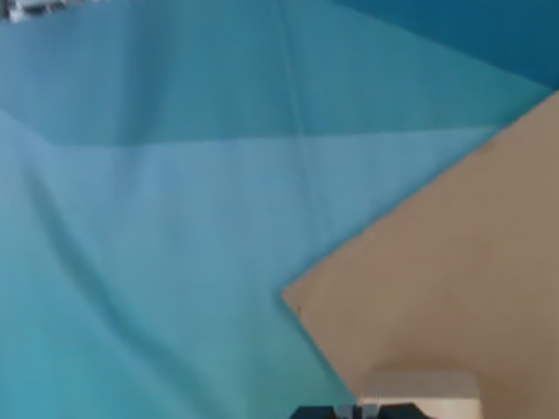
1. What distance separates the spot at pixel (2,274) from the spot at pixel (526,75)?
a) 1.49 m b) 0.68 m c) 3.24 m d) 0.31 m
d)
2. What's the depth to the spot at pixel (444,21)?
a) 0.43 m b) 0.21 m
a)
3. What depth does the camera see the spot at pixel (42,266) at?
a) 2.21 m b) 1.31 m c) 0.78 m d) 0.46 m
d)
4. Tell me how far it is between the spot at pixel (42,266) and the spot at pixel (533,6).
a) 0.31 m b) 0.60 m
a)
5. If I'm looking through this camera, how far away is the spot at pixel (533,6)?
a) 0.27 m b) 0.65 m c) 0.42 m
c)
